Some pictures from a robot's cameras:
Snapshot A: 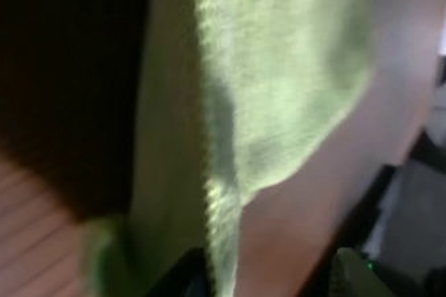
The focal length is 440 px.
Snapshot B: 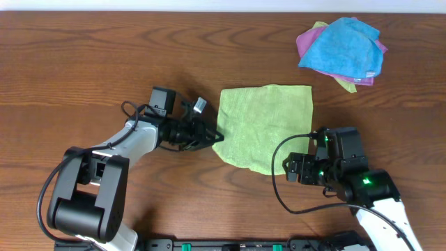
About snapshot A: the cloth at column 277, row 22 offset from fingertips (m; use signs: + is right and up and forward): (+0.01, +0.02, +0.16)
